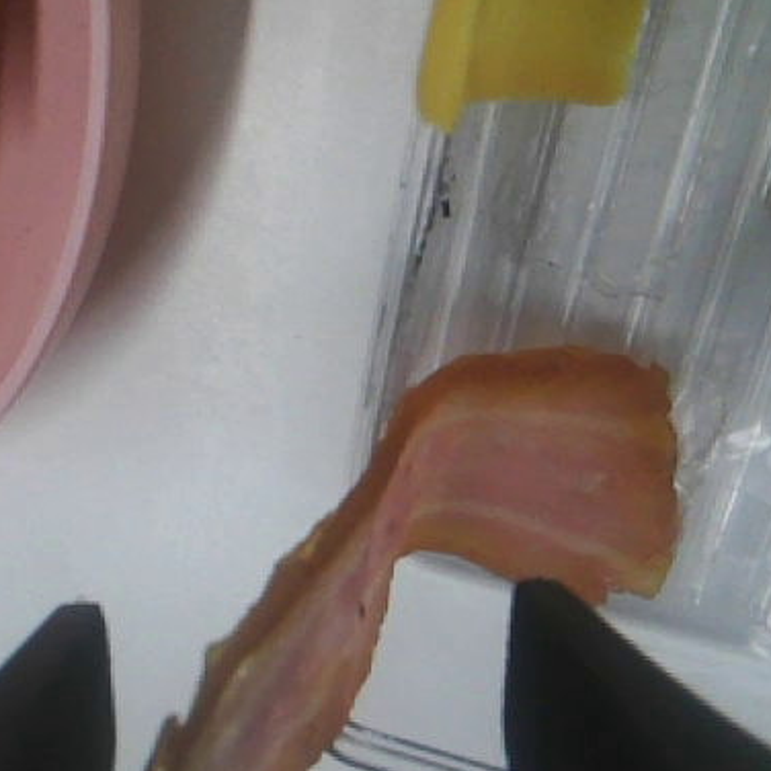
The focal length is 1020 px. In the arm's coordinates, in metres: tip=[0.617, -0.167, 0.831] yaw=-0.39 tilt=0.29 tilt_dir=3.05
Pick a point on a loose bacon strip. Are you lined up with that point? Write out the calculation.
Loose bacon strip: pixel (505, 487)
Where the gripper would land: (291, 666)
Error right in the picture ≈ 0.021 m
Error up in the picture ≈ -0.010 m (measured in the arm's xy plane; from this camera angle, the point appears above the landing spot)
Picture right, in the arm's axes = (cos(yaw), sin(yaw)) = (cos(-0.39), sin(-0.39)) = (0.925, -0.380)
Picture up, in the arm's axes = (-sin(yaw), cos(yaw)) = (0.380, 0.925)
Move = error right · picture right + error up · picture up = 0.021 · (0.925, -0.380) + (-0.010) · (0.380, 0.925) = (0.016, -0.017) m
New position = tip + move = (0.617, -0.167) + (0.016, -0.017) = (0.633, -0.184) m
Length of the move = √(0.016² + (-0.017)²) = 0.023 m
Lined up (within 0.02 m)? 0.023 ≥ 0.02, so no
